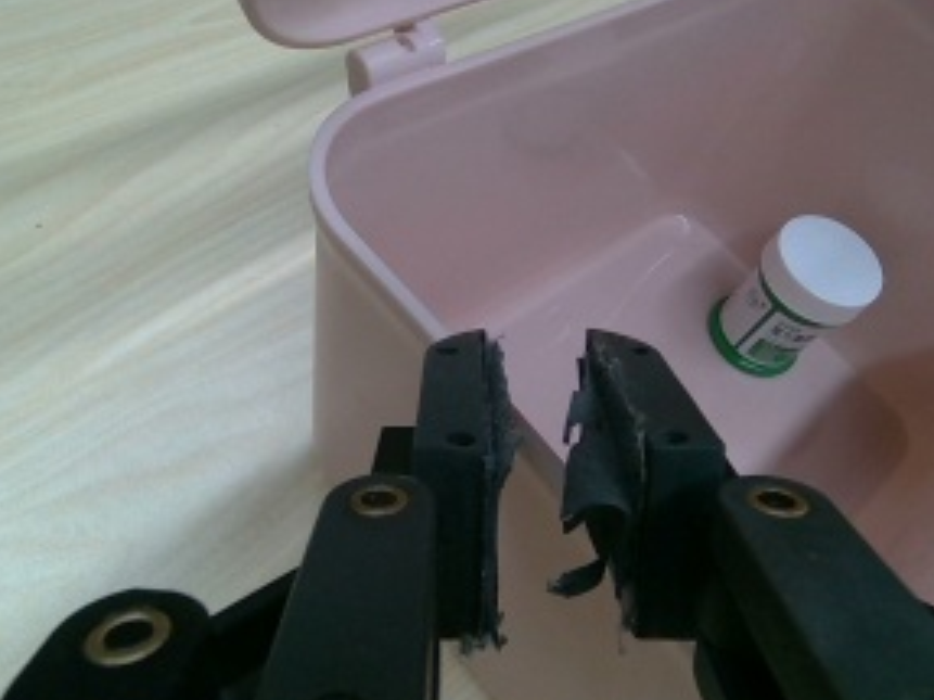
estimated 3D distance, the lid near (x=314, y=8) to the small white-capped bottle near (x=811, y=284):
18.6cm.
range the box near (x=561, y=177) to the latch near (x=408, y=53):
9.6cm.
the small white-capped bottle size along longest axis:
6.5cm.
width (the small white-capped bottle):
3.2cm.
